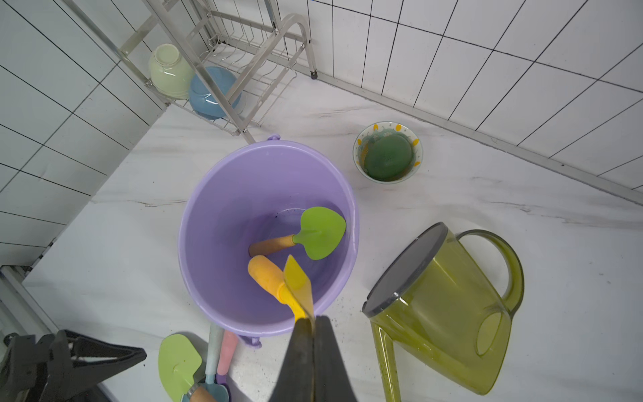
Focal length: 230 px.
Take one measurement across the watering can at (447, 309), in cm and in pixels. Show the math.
Physical size ≈ 21.1 cm
Edges: (367, 316), (520, 303)
Apparent size = √((520 − 367)² + (316 − 303)²) = 154 px
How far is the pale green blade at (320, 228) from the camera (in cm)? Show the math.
Physical size ≈ 7.4 cm
Edges: (307, 255), (330, 209)
Apparent size = √((330 − 307)² + (255 − 209)²) = 51 px
Distance from the camera = focal length × physical size / apparent size = 230 × 7.4 / 51 = 33.4 cm
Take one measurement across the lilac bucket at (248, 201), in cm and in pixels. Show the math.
Physical size ≈ 20.2 cm
Edges: (200, 307), (337, 169)
Apparent size = √((337 − 200)² + (307 − 169)²) = 194 px
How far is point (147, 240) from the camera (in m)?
0.462
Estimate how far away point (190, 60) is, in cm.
28.6
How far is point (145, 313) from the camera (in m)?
0.415
